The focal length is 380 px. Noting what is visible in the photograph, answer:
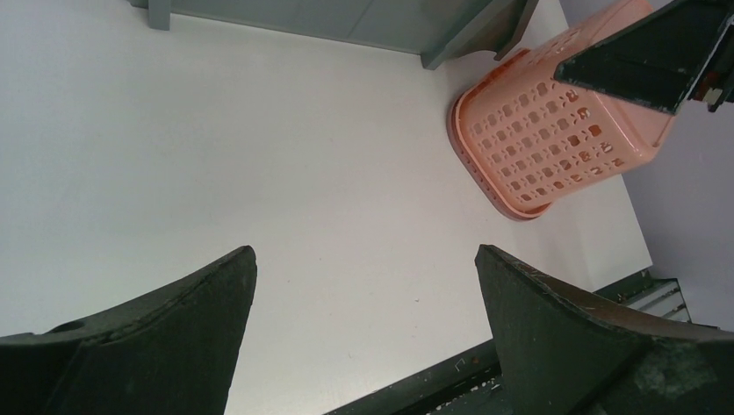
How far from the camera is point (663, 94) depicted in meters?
0.23

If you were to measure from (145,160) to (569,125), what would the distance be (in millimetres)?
416

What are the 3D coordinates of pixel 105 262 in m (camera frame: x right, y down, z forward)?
(-0.199, 0.042, 0.286)

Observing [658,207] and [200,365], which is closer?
[200,365]

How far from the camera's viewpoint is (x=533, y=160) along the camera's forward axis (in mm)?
447

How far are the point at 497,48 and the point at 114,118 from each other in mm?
440

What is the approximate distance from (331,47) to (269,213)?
0.21 m

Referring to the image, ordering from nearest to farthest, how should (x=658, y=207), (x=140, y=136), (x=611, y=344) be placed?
(x=611, y=344) → (x=140, y=136) → (x=658, y=207)

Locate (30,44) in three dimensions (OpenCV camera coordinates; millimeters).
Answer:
(-266, -129, 299)

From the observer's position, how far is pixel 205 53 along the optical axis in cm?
36.6

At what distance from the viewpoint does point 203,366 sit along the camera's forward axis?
0.335 ft

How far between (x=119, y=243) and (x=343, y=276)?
0.633ft

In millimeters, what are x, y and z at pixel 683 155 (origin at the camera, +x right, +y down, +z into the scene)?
(551, -90, 646)

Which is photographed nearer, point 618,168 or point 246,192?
point 246,192

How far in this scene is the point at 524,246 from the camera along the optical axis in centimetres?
51.2

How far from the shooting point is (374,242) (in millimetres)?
402

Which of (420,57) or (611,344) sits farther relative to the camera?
(420,57)

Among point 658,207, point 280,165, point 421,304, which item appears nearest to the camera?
point 280,165

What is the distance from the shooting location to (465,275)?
450 millimetres

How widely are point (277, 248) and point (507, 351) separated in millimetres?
266

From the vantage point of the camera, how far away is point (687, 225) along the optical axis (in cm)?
65.6

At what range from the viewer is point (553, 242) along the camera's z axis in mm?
544

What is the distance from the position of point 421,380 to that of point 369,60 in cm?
37.1
